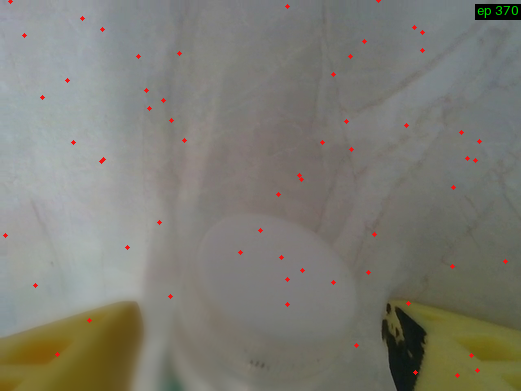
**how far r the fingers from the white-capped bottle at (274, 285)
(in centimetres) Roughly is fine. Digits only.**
1

